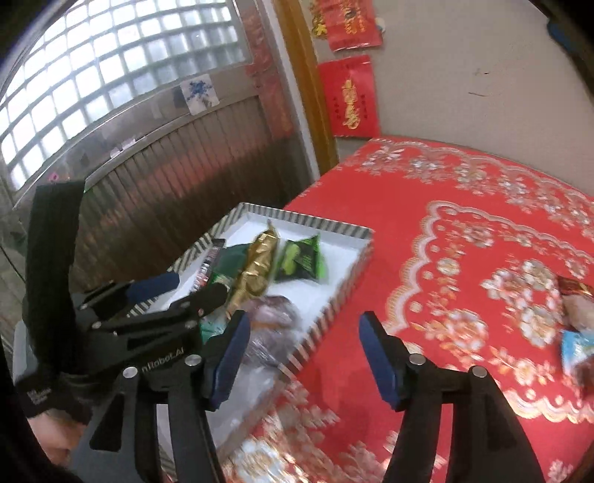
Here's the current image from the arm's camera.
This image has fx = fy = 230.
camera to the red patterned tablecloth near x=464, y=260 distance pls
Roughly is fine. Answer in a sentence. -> The camera sees the red patterned tablecloth near x=464, y=260 at a depth of 0.23 m.
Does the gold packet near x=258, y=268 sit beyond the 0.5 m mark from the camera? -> nope
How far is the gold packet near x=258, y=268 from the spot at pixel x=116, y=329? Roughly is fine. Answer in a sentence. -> In the real scene, the gold packet near x=258, y=268 and the spot at pixel x=116, y=329 are separated by 0.18 m, point to point.
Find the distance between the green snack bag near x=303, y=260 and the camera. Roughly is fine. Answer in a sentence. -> The camera sees the green snack bag near x=303, y=260 at a depth of 0.25 m.
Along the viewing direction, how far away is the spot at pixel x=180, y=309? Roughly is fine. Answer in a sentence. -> In camera coordinates, the spot at pixel x=180, y=309 has a depth of 0.12 m.
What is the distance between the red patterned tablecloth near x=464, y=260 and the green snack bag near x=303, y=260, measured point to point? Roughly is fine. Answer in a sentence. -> A straight line from the red patterned tablecloth near x=464, y=260 to the green snack bag near x=303, y=260 would be 0.20 m long.
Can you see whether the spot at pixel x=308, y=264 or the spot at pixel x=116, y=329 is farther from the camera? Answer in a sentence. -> Checking the spot at pixel x=308, y=264 against the spot at pixel x=116, y=329, the farther from the camera turns out to be the spot at pixel x=308, y=264.
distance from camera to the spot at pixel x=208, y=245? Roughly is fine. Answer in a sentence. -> From the look of it, the spot at pixel x=208, y=245 is 0.33 m from the camera.
